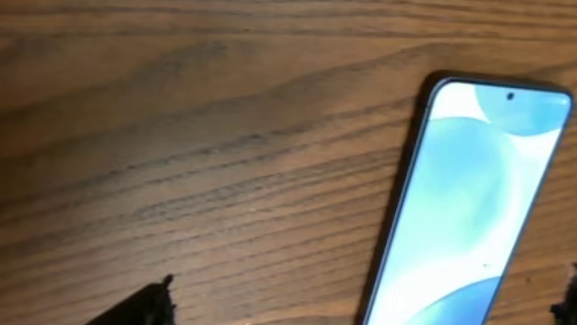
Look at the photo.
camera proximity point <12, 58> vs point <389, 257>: point <12, 58>
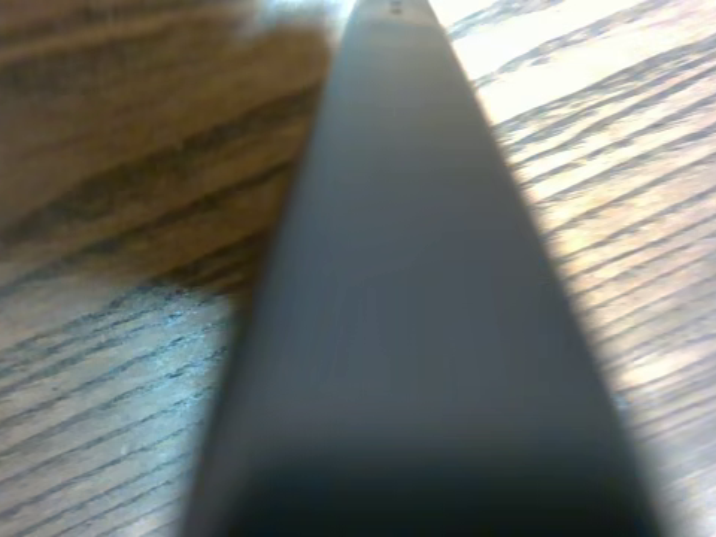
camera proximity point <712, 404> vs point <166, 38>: point <166, 38>
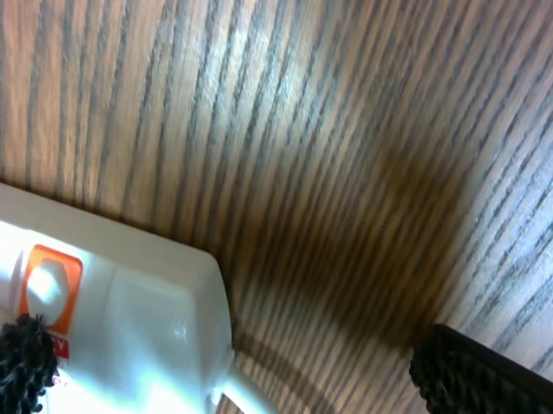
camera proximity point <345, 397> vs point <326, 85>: point <326, 85>
